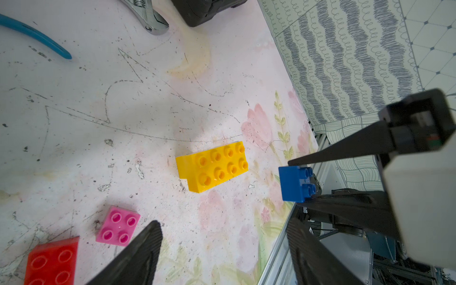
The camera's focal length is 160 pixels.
[request] Measured side to side, is the pink brick larger than 0.05 m?
[reply] no
[request] Looking at this photo, what's the depth of the pink brick?
[reply] The camera is 0.171 m from the pink brick.
